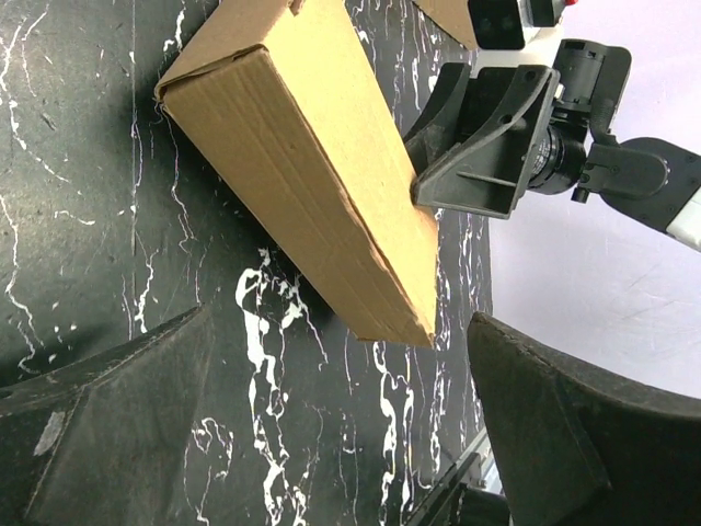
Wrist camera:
Lining my fingers up with the box seen at (271,88) takes a sideways move of 2.2 cm left.
Depth-wise, along the approach, the box seen at (271,88) lies in front of the fingers by 5.3 cm.
